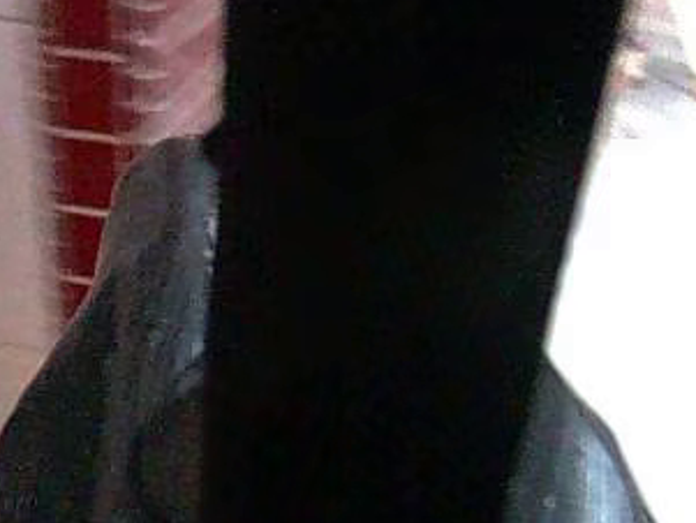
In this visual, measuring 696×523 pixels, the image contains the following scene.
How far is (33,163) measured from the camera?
53.1cm

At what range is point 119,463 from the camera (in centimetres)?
6.1

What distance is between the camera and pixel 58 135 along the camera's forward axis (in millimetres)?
516

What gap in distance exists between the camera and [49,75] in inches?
19.57

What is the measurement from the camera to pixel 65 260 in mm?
558

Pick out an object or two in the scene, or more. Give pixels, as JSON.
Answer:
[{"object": "black grip", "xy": [433, 84]}]

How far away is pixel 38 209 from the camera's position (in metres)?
0.548
